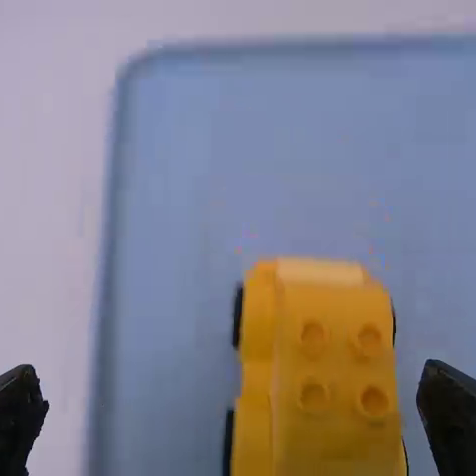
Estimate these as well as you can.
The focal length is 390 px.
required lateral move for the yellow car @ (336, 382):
right
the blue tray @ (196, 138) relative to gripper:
left: 2 centimetres, up: 3 centimetres, forward: 14 centimetres
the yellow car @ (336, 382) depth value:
10 centimetres
